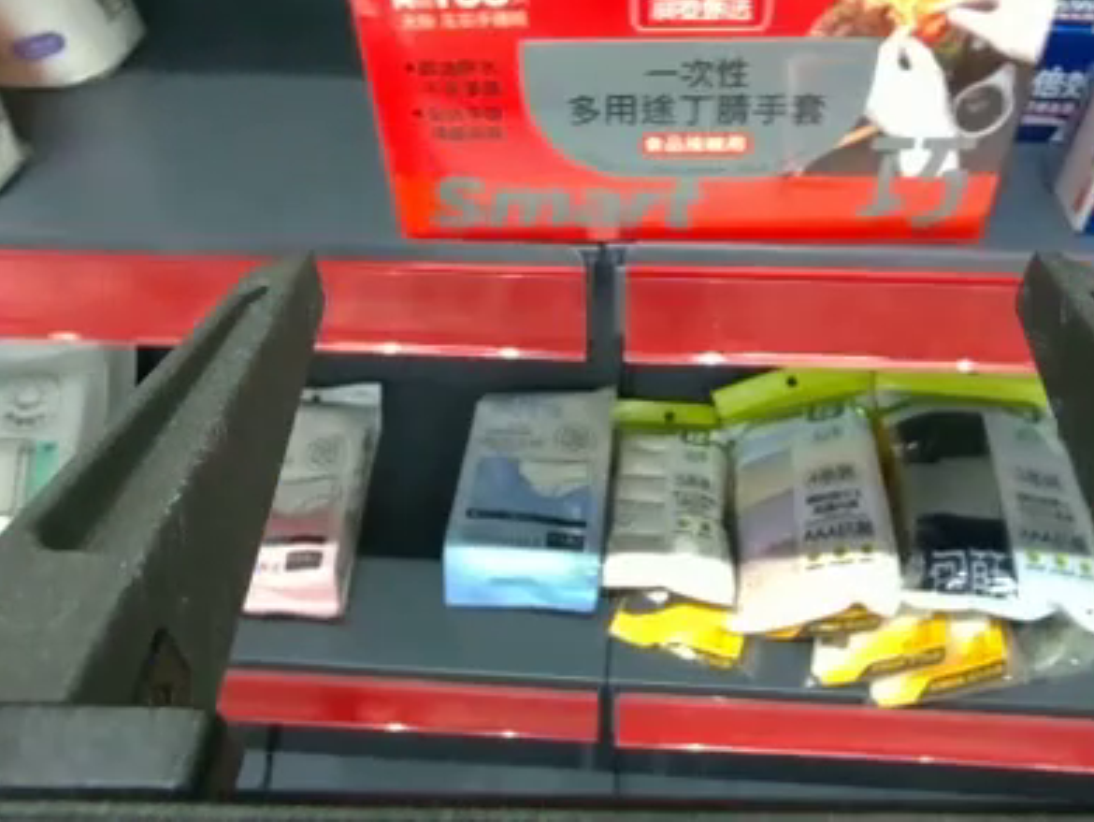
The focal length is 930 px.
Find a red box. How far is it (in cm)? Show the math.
Position in the image: (688, 54)
Opposite edges: (363, 54), (1036, 54)
Size in the image = 1036 − 363 = 673 px
Actual size ≈ 23.4 cm
Depth = focal length × actual size ÷ size in the image = 930 × 23.4 ÷ 673 = 32.3 cm
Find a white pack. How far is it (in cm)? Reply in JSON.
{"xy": [326, 469], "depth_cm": 76.7}
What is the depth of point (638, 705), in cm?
66.7
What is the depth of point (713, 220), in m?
0.368
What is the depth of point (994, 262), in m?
0.365
